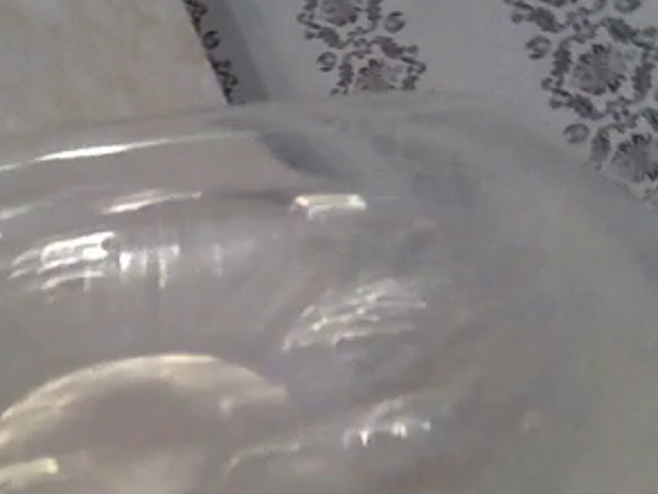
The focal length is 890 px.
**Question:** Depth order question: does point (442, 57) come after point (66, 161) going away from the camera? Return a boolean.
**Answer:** True

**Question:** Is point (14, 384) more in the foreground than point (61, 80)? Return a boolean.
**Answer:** True

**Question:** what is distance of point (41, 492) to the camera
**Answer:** 11.0in

